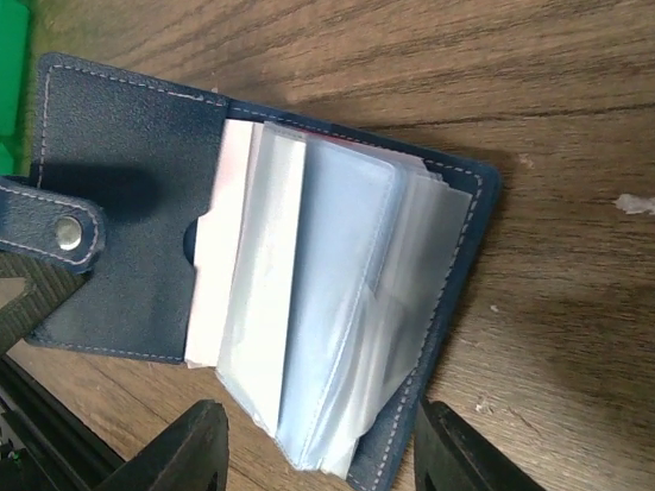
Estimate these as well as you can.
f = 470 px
(1) Point (438, 388): less than 6 cm from camera? Format: JSON
Solution: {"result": false}
(2) Estimate depth: point (433, 133). Measure in centimeters. Format: JSON
Solution: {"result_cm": 12.8}
(3) Depth estimate for point (358, 301), please. Measure in centimeters. Format: JSON
Solution: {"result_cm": 12.0}
(4) For this image, determine the depth of point (333, 14). Measure in centimeters. Format: JSON
Solution: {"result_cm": 15.0}
(5) Which lies at a shorter distance from the camera: point (155, 346) or point (548, 193)? Format: JSON
Solution: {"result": "point (548, 193)"}
(6) Straight-line distance, point (438, 388) to point (433, 133)? Measure in centimeters. Format: JSON
Solution: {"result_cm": 7.0}
(7) How far is point (591, 310) from me, looking through this camera? Measure in centimeters. Format: JSON
Solution: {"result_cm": 10.3}
(8) Compute the norm of the vector from point (358, 301) to point (591, 310). Measure in centimeters. Format: JSON
Solution: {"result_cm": 5.3}
